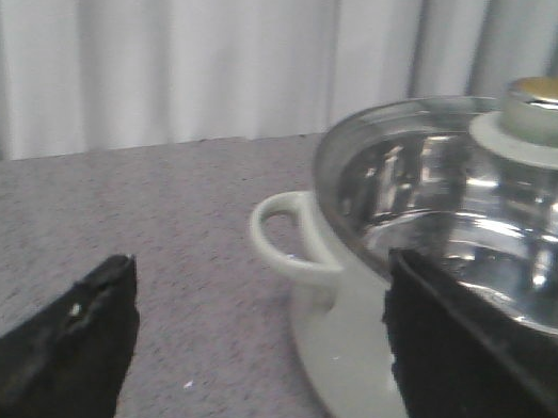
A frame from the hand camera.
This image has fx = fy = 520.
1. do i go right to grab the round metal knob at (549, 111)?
Yes.
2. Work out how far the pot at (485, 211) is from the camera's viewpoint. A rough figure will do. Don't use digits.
Four hundred fourteen millimetres.
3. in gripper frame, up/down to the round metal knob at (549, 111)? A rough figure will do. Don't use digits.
Two millimetres up.
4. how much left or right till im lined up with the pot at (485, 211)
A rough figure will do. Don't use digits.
One hundred seventy-nine millimetres to the right.
